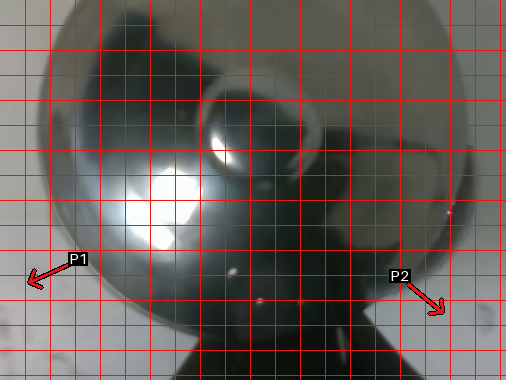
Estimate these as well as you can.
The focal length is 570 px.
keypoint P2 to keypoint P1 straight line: 166 mm.
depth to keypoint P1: 232 mm.
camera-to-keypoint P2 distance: 229 mm.
